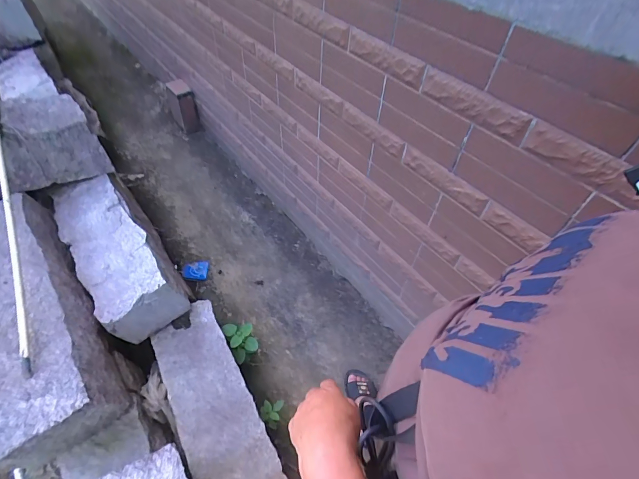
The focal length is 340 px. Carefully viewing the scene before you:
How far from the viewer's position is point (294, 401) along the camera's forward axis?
3.809 ft

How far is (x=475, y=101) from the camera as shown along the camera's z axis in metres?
0.634

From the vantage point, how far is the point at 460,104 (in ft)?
2.173

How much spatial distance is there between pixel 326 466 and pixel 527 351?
21.5cm

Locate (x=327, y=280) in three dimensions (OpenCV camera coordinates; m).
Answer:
(0.033, 0.174, 1.455)

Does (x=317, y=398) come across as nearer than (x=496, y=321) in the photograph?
No

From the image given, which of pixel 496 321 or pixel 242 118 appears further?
pixel 242 118

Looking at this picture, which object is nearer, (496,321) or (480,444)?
(480,444)

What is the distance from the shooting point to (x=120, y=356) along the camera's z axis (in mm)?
988

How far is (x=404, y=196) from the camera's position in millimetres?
915

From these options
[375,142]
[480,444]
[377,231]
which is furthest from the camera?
[377,231]

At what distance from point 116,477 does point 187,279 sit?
2.510 feet

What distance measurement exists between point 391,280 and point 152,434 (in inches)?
32.61

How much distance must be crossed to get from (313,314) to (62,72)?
5.458 ft

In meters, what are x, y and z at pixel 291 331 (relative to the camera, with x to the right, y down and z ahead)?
(-0.107, 0.354, 1.305)

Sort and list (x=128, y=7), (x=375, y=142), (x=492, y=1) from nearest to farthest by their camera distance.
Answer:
(x=492, y=1) → (x=375, y=142) → (x=128, y=7)

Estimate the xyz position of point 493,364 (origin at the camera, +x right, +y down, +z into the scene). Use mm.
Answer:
(103, 74, 202)

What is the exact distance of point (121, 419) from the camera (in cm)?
89.5

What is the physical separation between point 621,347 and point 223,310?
1279mm

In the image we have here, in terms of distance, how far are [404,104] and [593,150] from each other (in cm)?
36.2

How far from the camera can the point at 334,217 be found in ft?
4.158

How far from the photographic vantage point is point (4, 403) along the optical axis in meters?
0.686

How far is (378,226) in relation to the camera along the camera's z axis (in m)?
1.058
